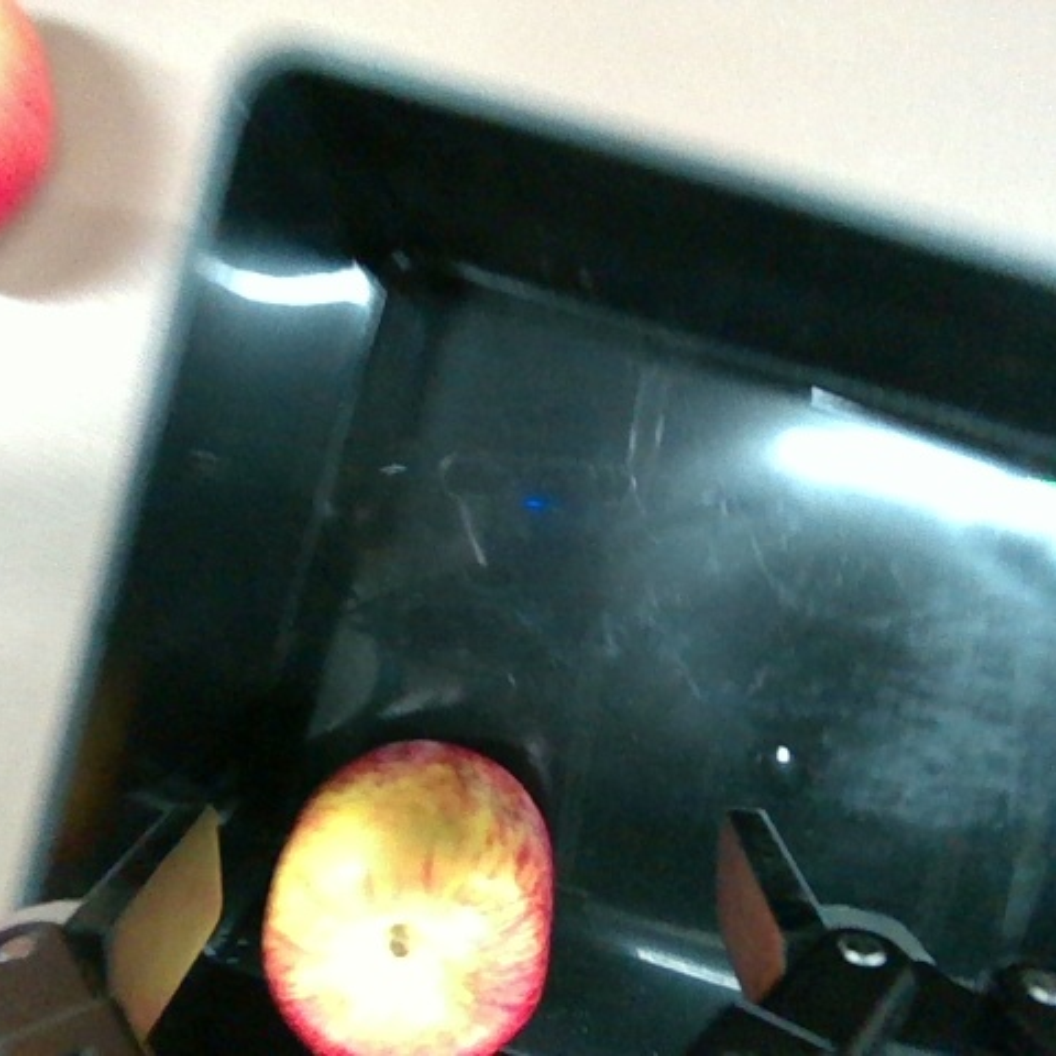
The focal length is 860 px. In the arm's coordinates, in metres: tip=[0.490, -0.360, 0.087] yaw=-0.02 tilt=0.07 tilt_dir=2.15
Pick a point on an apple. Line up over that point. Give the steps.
Apple: at (408, 898)
Where the gripper would land: (487, 785)
Offset right in the image ≈ -0.016 m
Offset up in the image ≈ -0.018 m
Image right, in the arm's axes = (cos(yaw), sin(yaw)) = (cos(-0.02), sin(-0.02)) = (1.000, -0.020)
Image up, in the arm's axes = (-sin(yaw), cos(yaw)) = (0.020, 1.000)
Move = offset right * image right + offset up * image up = -0.016 * (1.000, -0.020) + (-0.018) * (0.020, 1.000) = (-0.016, -0.018) m
New position = tip + move = (0.490, -0.360) + (-0.016, -0.018) = (0.474, -0.378) m
Distance to move = sqrt((-0.016)^2 + (-0.018)^2) = 0.024 m
Lined up to begin with (within 0.02 m)? 0.024 >= 0.02, so no
